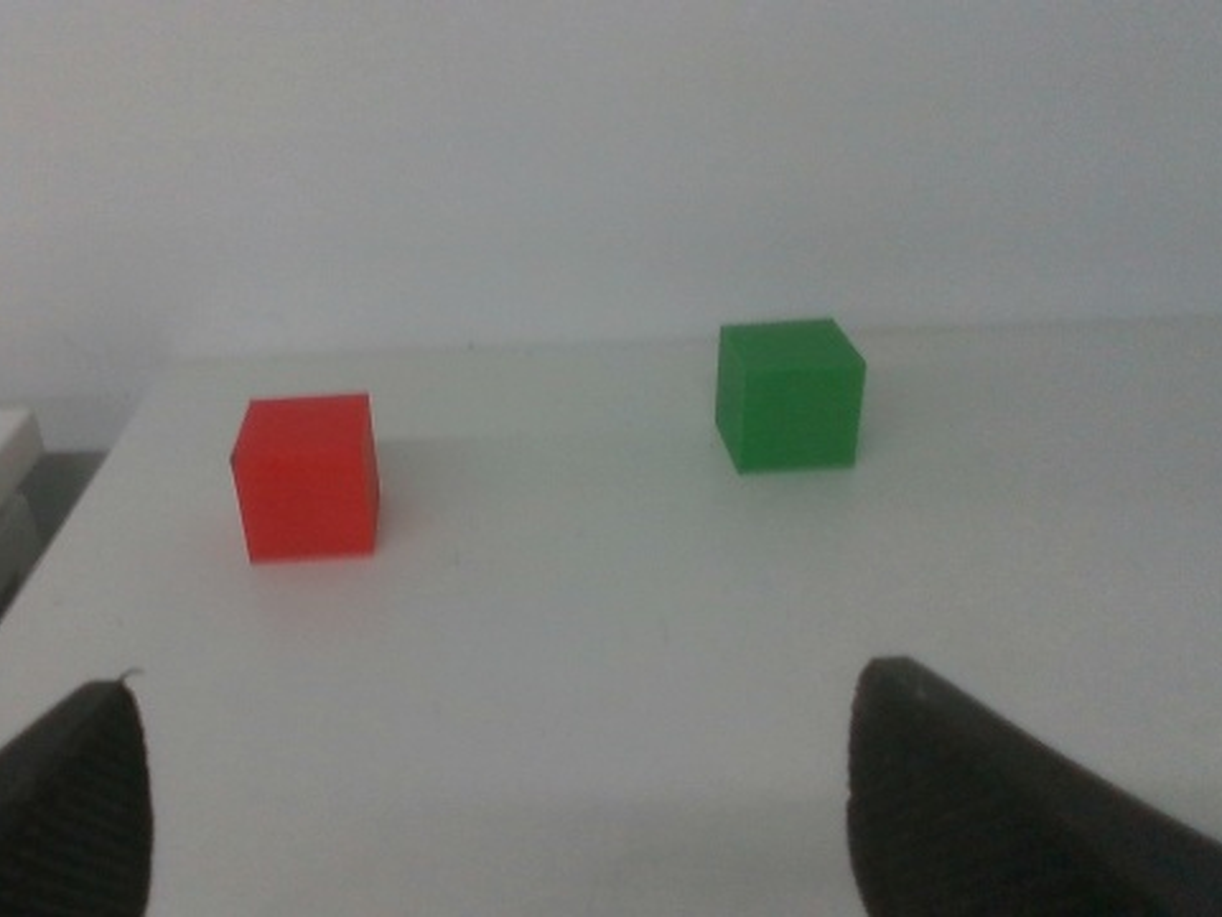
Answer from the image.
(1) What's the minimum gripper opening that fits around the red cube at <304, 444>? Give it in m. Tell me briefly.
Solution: The width of the red cube at <304, 444> is 0.054 m.
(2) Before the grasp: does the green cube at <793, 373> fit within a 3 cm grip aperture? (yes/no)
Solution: no
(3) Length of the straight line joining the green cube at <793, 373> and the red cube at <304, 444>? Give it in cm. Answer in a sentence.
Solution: The vector from the green cube at <793, 373> to the red cube at <304, 444> has a length of 20.1 cm.
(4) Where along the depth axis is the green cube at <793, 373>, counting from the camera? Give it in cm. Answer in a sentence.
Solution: From where the picture was taken, the green cube at <793, 373> is about 47.4 cm away.
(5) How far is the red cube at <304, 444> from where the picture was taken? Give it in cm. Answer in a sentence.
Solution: Seen from the camera, the red cube at <304, 444> lies at a depth of 44.3 cm.
